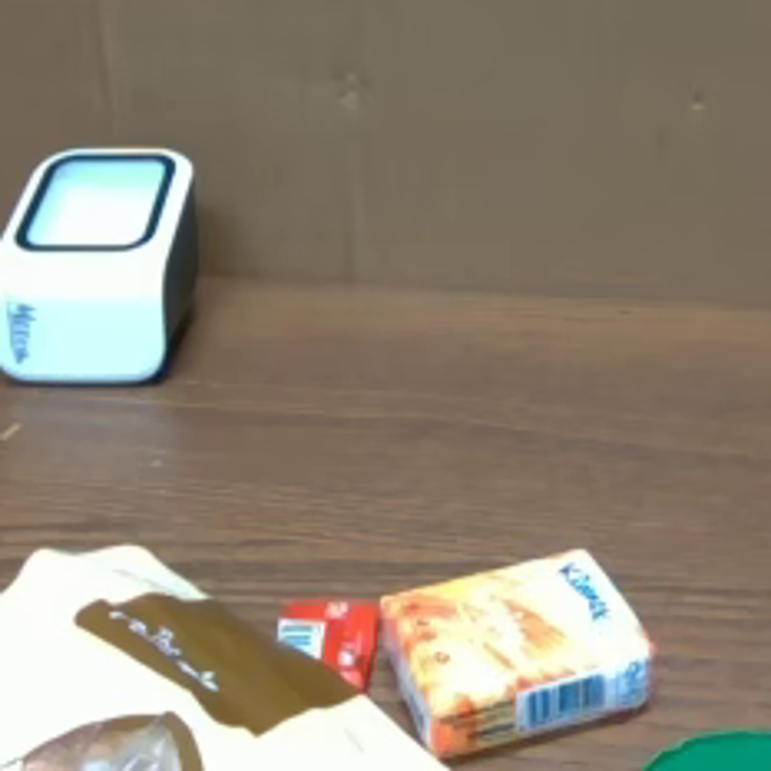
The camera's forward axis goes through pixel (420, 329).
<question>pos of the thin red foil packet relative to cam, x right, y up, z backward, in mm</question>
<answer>(-30, -101, -366)</answer>
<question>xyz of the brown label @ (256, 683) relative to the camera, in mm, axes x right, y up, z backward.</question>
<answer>(-48, -104, -316)</answer>
